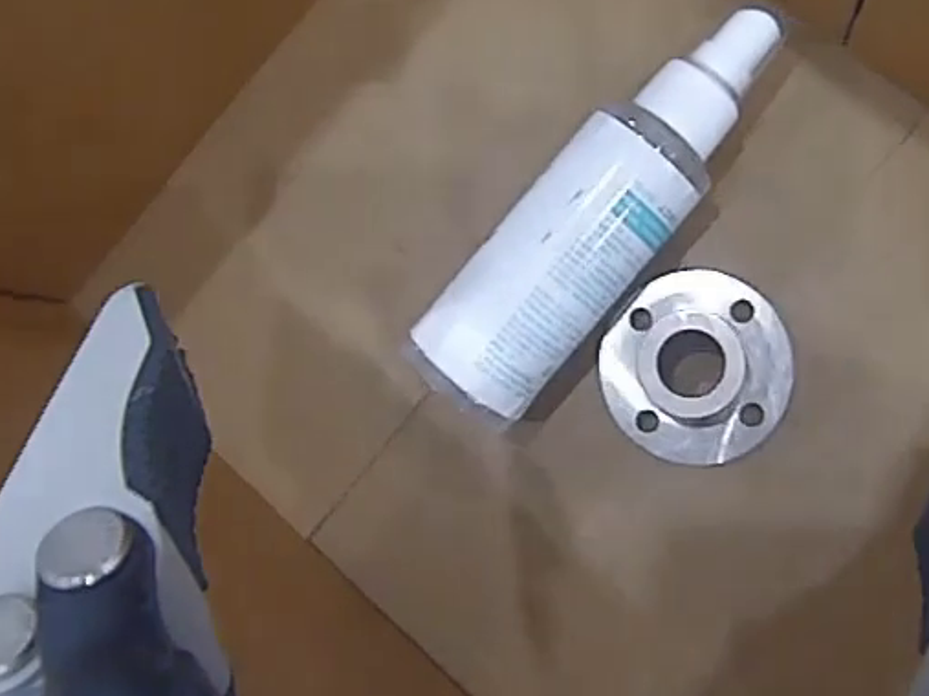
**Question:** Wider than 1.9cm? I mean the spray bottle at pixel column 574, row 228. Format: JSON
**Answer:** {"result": true}

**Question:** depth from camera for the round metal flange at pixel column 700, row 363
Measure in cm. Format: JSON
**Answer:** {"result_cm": 26.1}

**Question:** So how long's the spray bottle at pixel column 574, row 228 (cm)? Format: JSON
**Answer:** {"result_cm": 13.5}

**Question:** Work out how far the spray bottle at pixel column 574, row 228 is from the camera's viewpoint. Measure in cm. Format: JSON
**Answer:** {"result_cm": 23.4}

